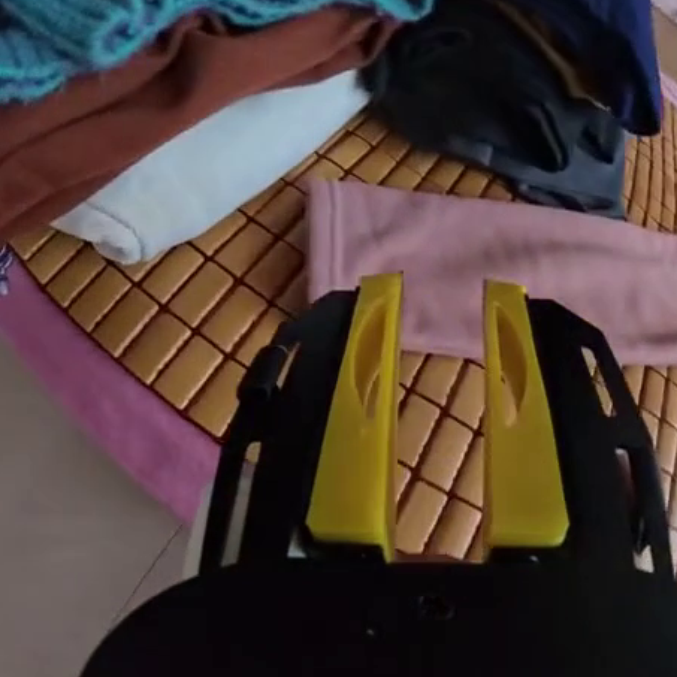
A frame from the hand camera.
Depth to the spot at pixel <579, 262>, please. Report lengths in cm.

~31.3 cm

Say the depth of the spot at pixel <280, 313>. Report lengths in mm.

~267 mm

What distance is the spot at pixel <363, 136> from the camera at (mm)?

~335 mm

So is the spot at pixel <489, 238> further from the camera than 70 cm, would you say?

no

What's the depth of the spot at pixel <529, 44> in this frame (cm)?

~22.7 cm

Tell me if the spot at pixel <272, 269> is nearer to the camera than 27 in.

yes

